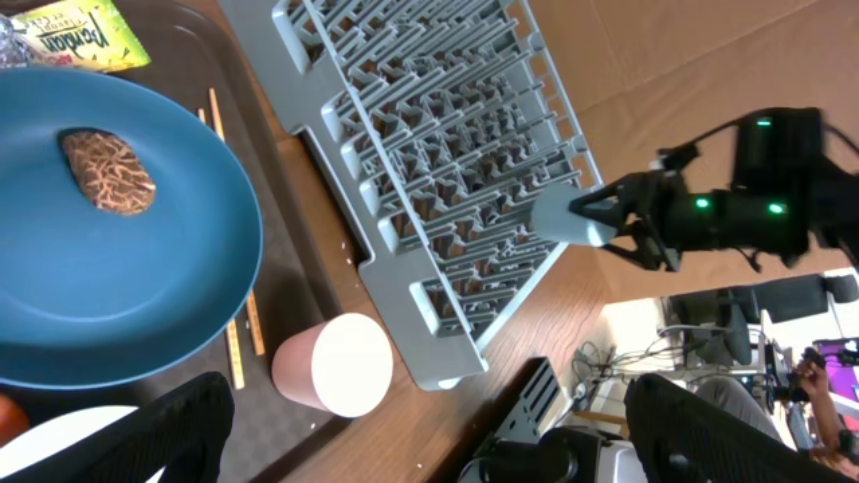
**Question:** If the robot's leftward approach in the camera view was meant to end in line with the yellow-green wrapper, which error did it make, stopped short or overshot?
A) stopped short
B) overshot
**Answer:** A

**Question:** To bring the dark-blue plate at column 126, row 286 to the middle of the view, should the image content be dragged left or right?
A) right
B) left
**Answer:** A

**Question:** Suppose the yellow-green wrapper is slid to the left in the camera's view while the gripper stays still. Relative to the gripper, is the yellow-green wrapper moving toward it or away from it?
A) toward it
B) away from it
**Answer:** B

